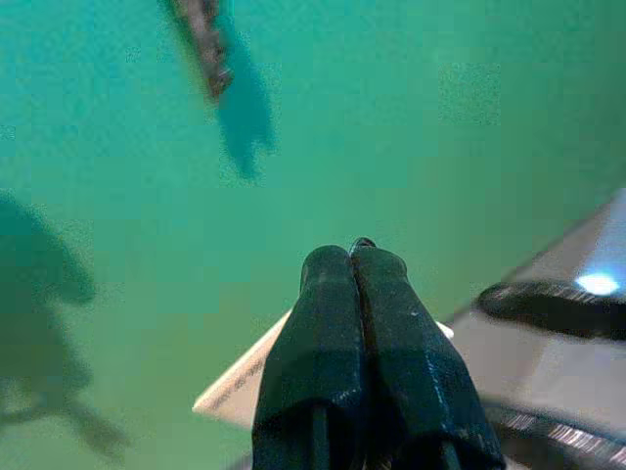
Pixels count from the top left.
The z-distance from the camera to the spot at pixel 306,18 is 6.1 in.
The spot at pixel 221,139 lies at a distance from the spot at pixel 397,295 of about 4.3 in.
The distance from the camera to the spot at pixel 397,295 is 2.9 in.
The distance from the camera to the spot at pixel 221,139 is 6.2 in.
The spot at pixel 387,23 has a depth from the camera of 7.0 in.
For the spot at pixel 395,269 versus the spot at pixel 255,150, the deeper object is the spot at pixel 255,150.
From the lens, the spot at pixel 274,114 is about 6.5 in away.
